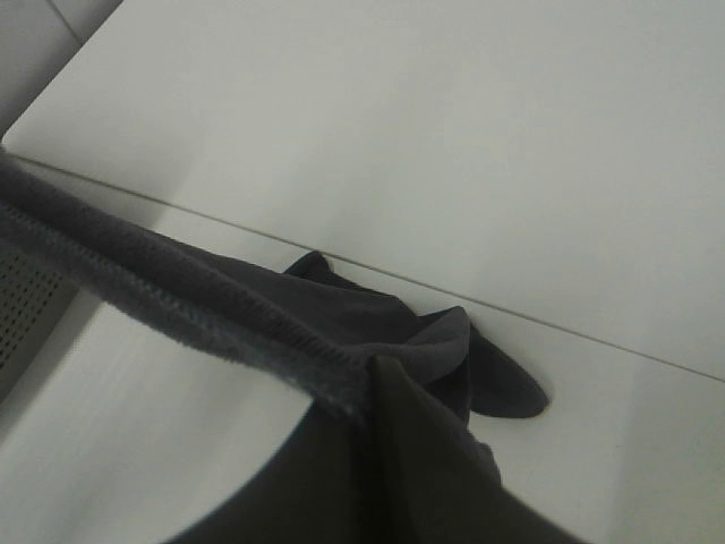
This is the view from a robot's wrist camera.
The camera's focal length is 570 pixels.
Length of the straight line joining the surface at column 135, row 52 and the surface at column 181, row 367? Reply in plain English.
=> Around 48.3 cm.
Given the surface at column 127, row 428 and the surface at column 476, row 136, return the one farther from the camera. Reply in plain English.
=> Probably the surface at column 476, row 136.
camera to the surface at column 314, row 82 distance pls
Reply in plain English.
=> About 72.6 cm from the camera.
